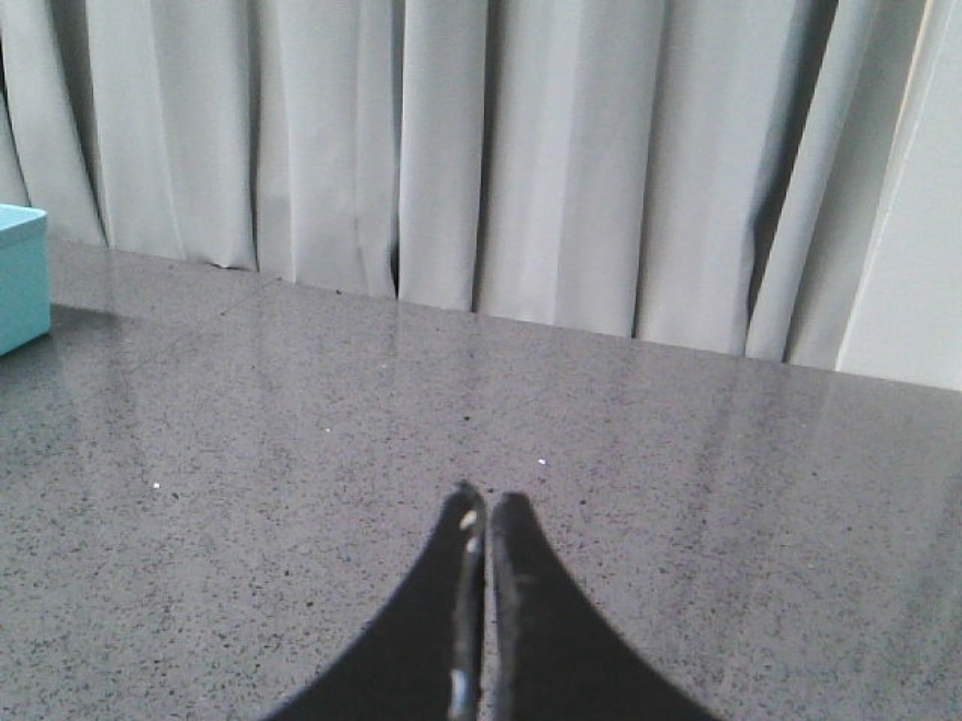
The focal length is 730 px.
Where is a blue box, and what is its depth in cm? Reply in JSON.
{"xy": [24, 278], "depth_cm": 59.1}
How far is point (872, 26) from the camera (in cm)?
59.9
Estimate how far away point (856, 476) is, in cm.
53.4
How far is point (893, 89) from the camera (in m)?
0.612
